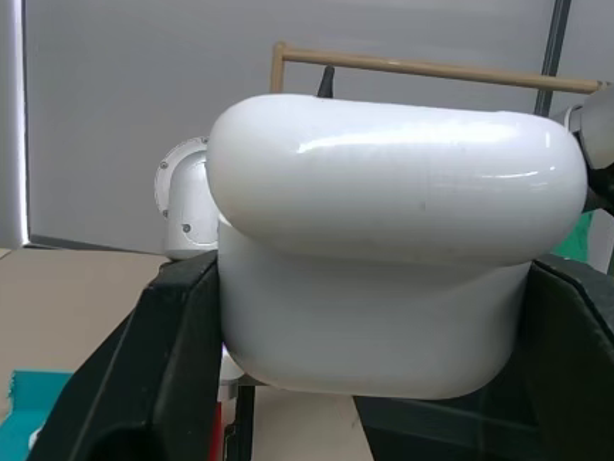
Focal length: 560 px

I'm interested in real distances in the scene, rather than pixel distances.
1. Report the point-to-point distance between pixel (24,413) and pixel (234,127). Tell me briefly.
0.359 m or so.
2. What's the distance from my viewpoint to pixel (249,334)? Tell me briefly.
The depth is 0.093 m.
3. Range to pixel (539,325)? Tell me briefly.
It's roughly 0.086 m from the lens.
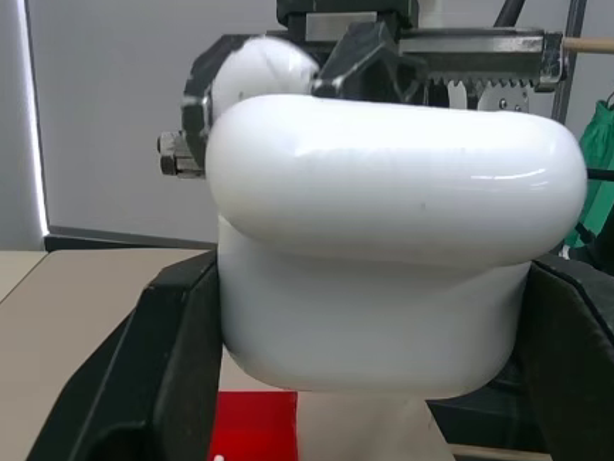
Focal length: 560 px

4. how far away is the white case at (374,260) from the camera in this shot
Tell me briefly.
Estimated at 0.078 m.
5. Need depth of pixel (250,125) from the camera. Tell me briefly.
Roughly 0.072 m from the viewpoint.
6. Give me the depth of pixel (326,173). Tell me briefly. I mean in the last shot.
0.070 m or so.
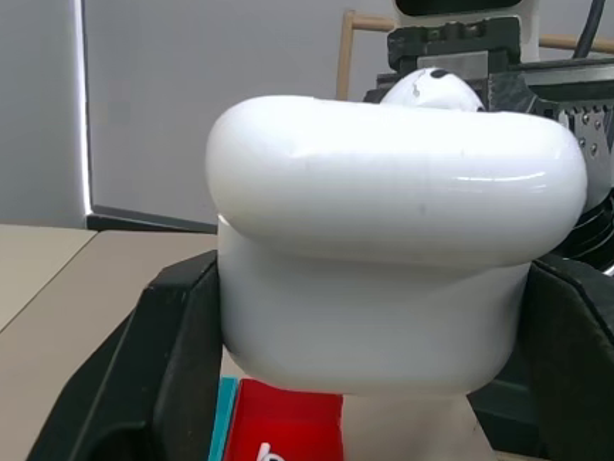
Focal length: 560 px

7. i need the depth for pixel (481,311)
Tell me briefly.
Approximately 0.087 m.
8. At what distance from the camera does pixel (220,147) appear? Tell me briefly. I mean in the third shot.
It's about 0.075 m away.
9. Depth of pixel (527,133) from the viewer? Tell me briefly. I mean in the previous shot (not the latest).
Somewhere near 0.073 m.
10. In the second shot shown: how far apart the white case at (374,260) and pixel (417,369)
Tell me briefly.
Straight line: 0.024 m.
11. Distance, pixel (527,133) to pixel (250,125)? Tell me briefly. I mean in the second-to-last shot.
Close to 0.036 m.
